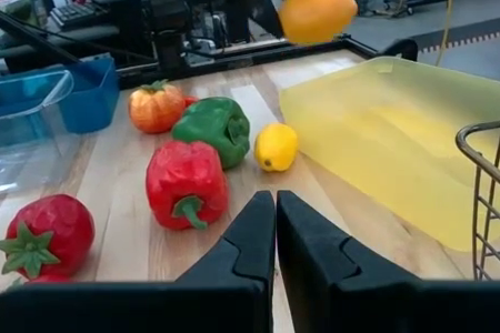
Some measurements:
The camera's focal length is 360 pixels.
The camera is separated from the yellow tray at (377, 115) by 482 millimetres.
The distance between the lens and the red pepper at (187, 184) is 302 millimetres.
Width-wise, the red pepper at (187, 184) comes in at 71 millimetres.
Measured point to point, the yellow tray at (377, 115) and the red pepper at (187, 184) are 299 millimetres apart.
